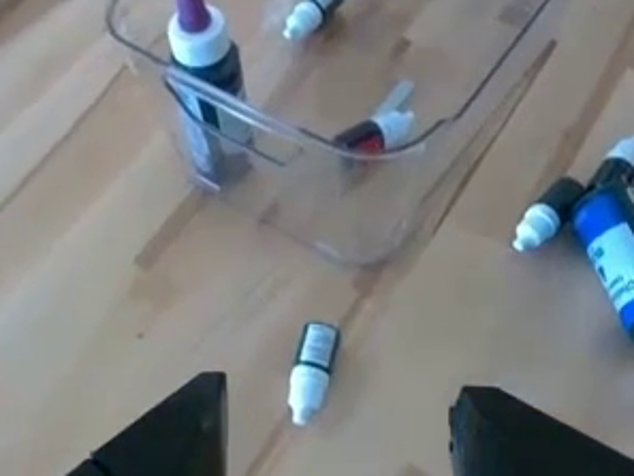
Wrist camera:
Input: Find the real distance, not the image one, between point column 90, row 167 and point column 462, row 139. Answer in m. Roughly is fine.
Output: 0.22
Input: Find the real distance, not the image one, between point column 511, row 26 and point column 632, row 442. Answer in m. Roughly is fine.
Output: 0.27
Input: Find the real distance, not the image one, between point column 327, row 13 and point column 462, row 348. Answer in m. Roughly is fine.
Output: 0.24
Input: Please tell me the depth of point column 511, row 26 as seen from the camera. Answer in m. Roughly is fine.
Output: 0.46
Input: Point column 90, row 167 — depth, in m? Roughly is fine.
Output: 0.41
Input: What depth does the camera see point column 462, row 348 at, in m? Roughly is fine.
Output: 0.34
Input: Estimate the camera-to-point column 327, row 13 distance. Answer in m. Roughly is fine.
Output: 0.46
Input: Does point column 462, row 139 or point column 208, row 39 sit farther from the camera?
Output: point column 462, row 139
